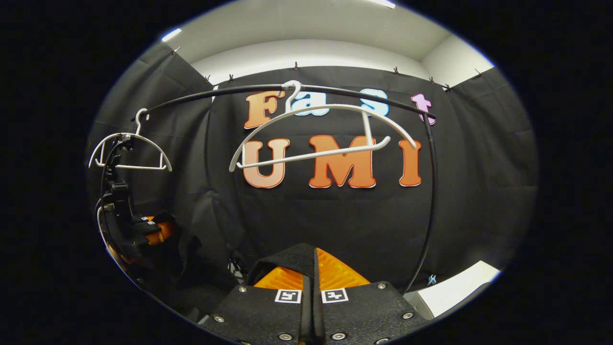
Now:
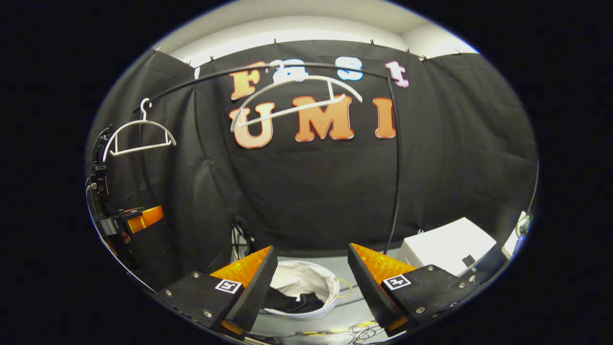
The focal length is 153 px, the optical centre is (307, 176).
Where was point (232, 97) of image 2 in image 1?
[245, 126]
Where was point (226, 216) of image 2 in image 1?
[224, 251]
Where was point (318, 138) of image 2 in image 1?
[335, 185]
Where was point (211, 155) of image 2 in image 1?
[216, 186]
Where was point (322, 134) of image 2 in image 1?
[340, 182]
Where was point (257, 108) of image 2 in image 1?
[270, 143]
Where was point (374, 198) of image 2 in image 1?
[391, 251]
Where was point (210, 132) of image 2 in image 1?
[218, 162]
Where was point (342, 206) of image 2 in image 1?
[354, 260]
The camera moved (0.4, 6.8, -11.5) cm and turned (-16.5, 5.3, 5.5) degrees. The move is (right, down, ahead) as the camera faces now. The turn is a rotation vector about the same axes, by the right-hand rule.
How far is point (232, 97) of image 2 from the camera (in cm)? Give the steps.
Same point in image 1: (245, 126)
Lens distortion: too large to triangulate
Depth: about 83.9 cm
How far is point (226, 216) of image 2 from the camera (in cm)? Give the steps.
Same point in image 1: (224, 251)
Lens distortion: too large to triangulate
Depth: about 107.8 cm
